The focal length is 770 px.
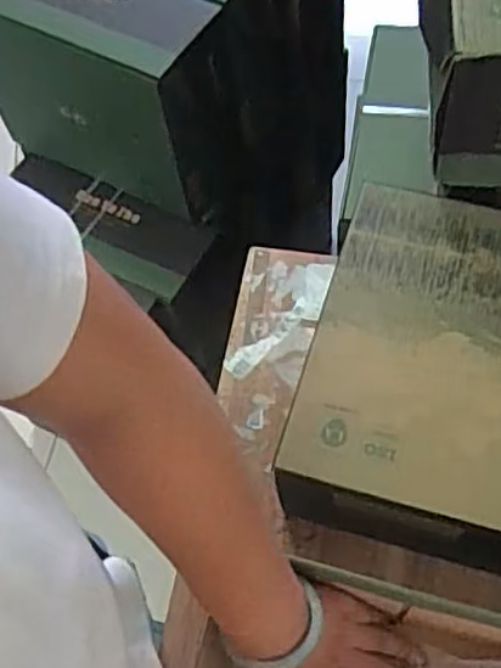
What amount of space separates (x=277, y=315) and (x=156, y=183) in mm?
408

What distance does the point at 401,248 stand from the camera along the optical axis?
23.45 inches

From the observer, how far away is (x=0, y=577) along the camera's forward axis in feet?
0.80

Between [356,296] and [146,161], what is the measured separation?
530 millimetres

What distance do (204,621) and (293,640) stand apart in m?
0.14

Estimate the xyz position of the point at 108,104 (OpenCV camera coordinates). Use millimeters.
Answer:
(-170, -277, 961)

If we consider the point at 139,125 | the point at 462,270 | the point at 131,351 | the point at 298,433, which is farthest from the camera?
the point at 139,125

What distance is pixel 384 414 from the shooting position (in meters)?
0.53

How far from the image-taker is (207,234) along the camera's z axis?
43.04 inches

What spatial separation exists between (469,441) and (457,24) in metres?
0.27

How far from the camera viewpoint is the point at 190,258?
1.11 m

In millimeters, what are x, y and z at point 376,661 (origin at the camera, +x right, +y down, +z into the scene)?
(93, 242, 553)

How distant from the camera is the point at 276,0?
3.143 ft

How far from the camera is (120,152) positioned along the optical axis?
1031 millimetres

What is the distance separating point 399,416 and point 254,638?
17.7 centimetres

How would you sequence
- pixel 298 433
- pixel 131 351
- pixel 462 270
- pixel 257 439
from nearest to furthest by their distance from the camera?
pixel 131 351 → pixel 298 433 → pixel 462 270 → pixel 257 439

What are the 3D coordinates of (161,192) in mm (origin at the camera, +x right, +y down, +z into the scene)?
(-120, -190, 1066)

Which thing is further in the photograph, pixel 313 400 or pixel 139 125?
pixel 139 125

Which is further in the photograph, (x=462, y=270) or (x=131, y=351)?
(x=462, y=270)

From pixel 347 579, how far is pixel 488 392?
0.534 feet

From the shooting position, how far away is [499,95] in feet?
1.70

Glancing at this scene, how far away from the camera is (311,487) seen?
53.7 cm
